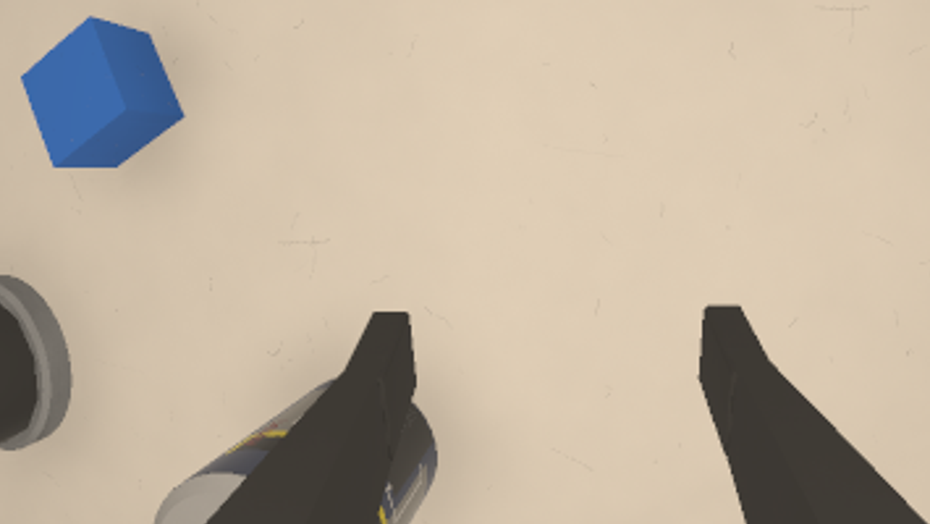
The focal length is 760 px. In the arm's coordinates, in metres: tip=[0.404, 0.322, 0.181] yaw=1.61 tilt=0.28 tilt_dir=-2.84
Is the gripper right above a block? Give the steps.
Block: pixel (100, 95)
Going straight down, the gripper lands at: (580, 273)
Offset right in the picture ~ -0.186 m
Offset up in the picture ~ 0.076 m
Picture right, in the arm's axes = (cos(yaw), sin(yaw)) = (cos(1.61), sin(1.61)) = (-0.039, 0.999)
Picture up, in the arm's axes = (-sin(yaw), cos(yaw)) = (-0.999, -0.039)
Move = offset right * picture right + offset up * picture up = -0.186 * (-0.039, 0.999) + 0.076 * (-0.999, -0.039) = (-0.069, -0.189) m
Target = tip + move = (0.404, 0.322) + (-0.069, -0.189) = (0.335, 0.133) m
Distance to move = sqrt((-0.069)**2 + (-0.189)**2) = 0.201 m
Lined up (within 0.02 m)? 0.201 >= 0.02, so no
